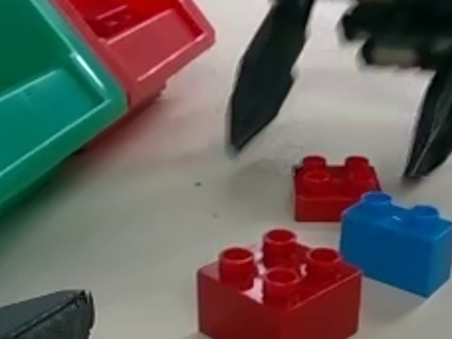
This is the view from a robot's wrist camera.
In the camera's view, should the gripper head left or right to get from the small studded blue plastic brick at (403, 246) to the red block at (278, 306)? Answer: Left.
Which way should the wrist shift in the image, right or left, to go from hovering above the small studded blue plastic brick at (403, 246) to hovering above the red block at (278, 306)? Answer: Left.
